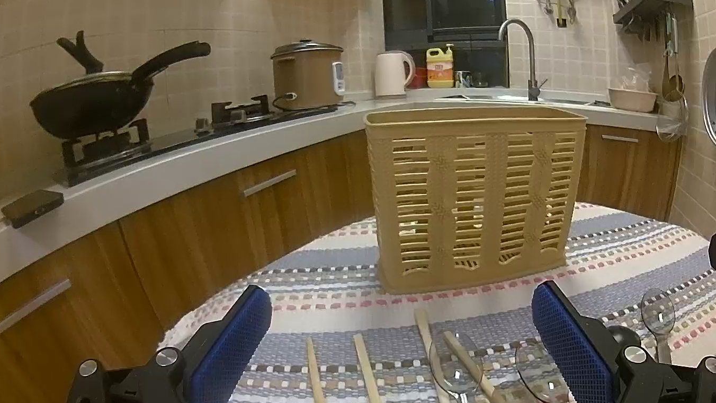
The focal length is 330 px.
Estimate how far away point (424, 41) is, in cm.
202.2
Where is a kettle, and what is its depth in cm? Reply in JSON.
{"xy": [395, 67], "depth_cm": 189.9}
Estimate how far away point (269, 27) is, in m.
1.31
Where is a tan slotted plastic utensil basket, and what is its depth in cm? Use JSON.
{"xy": [474, 189], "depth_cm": 24.9}
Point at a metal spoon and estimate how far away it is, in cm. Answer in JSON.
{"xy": [512, 397], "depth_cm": 16.8}
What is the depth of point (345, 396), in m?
0.18
